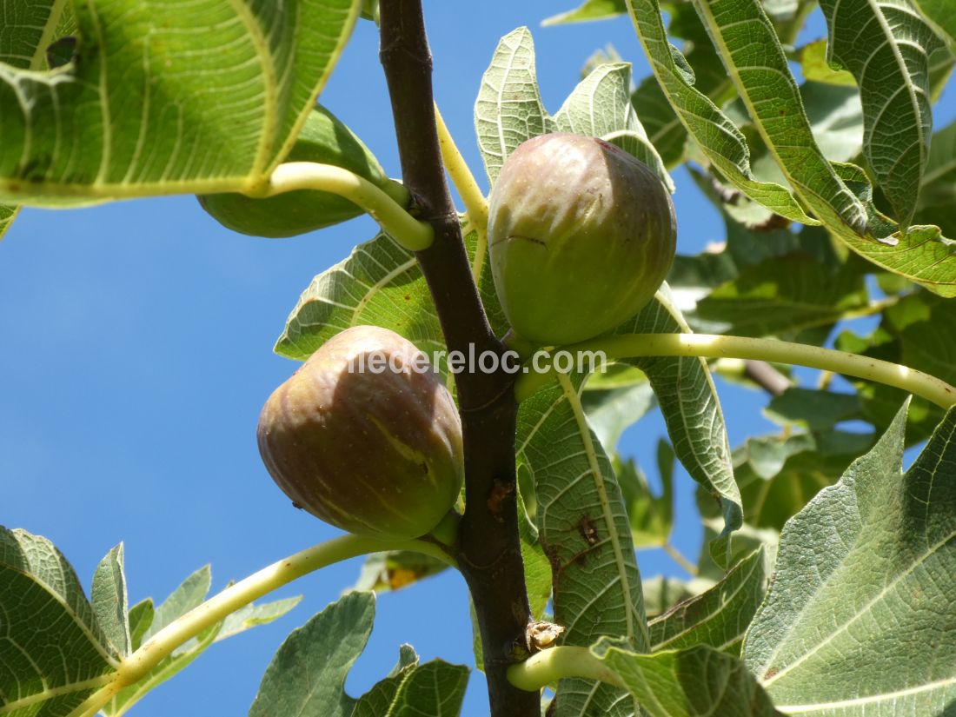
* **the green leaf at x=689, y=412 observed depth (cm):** 43
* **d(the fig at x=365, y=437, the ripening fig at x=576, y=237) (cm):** 7
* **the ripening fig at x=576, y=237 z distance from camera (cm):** 34
